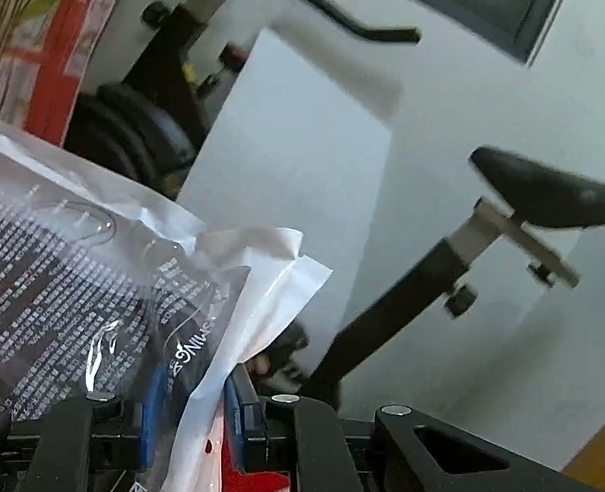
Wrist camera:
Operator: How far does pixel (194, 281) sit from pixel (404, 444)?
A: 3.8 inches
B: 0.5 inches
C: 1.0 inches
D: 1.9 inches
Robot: A
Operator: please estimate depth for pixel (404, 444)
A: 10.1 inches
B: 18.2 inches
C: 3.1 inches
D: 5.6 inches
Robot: C
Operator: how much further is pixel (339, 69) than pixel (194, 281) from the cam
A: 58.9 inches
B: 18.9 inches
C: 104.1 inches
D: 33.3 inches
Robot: D
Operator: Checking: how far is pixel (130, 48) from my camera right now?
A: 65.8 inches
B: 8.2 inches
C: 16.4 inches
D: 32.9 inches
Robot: D
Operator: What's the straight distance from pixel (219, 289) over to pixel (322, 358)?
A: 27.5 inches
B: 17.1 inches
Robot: A
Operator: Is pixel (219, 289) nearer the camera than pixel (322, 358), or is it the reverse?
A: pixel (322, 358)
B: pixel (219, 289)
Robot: B
